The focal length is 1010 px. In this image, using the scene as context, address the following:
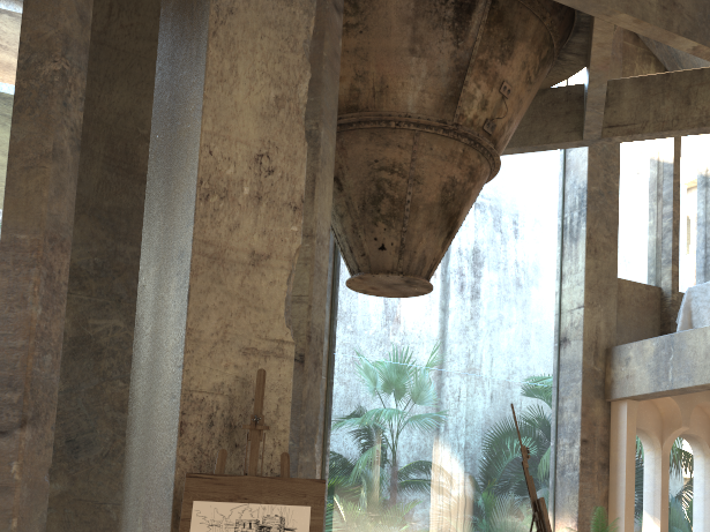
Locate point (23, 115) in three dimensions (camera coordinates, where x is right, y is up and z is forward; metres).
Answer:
(-2.12, 0.94, 6.96)

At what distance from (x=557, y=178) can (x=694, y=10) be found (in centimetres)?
5216

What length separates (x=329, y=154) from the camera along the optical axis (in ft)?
25.9

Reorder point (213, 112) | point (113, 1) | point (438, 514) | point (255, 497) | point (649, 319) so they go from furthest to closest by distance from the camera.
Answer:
1. point (438, 514)
2. point (649, 319)
3. point (113, 1)
4. point (213, 112)
5. point (255, 497)

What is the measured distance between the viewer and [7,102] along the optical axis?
148ft

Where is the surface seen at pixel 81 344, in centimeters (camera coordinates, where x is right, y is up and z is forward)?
(-230, -67, 875)

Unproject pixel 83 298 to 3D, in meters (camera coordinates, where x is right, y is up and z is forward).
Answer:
(-2.28, -0.29, 8.81)

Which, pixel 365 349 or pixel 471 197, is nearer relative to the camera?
pixel 471 197

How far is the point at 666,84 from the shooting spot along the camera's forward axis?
35.9ft

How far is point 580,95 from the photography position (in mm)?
11325

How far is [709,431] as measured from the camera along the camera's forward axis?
1408 cm

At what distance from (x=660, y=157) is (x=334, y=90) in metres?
8.18

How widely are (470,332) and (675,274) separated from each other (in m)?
42.3

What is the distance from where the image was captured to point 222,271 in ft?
18.5

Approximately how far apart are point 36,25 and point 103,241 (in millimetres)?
2325

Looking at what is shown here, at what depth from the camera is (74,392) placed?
28.7 feet

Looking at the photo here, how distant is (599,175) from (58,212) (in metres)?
8.93

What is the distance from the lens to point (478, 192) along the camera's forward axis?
32.1 feet

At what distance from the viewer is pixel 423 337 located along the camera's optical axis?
55148mm

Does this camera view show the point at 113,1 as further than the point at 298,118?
Yes

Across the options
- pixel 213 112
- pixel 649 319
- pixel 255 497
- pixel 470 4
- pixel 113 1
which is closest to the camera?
pixel 255 497

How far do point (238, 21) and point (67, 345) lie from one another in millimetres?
3797
